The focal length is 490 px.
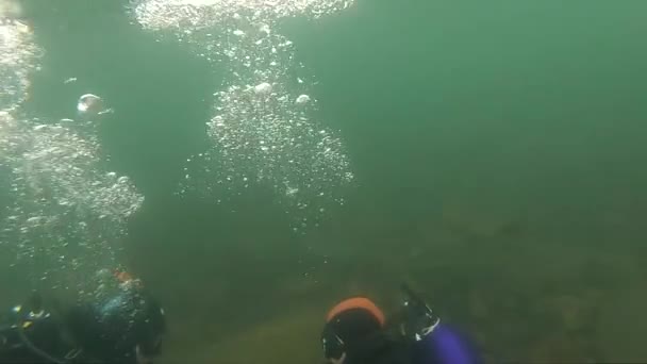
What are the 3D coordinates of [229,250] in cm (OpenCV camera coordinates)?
(-78, 57, 409)

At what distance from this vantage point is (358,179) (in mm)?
4535

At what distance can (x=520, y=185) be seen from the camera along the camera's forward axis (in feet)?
14.9

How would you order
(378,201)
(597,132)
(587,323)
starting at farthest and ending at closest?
1. (597,132)
2. (378,201)
3. (587,323)

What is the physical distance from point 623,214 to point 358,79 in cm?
309

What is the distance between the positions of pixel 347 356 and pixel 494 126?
356cm

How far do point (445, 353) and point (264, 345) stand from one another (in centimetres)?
139

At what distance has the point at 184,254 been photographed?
4.09 meters

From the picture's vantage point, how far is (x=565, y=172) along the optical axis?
4.72 metres

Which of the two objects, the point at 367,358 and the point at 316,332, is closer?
the point at 367,358

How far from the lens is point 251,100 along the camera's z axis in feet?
17.1

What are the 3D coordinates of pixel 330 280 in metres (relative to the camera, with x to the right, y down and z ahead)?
(0.05, 0.75, 3.76)

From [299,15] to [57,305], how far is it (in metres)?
4.86

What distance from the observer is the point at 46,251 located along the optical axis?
158 inches

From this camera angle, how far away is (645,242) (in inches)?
156

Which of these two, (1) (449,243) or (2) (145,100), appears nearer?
(1) (449,243)

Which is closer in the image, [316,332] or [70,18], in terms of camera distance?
[316,332]

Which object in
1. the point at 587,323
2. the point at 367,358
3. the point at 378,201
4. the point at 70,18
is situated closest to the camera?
the point at 367,358

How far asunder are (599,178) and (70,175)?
4.91m

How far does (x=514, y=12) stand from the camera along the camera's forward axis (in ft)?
25.1

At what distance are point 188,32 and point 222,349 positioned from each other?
4.06 m

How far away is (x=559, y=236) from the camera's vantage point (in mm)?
4082

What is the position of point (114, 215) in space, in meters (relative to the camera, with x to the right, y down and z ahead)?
(-1.81, 0.29, 4.27)
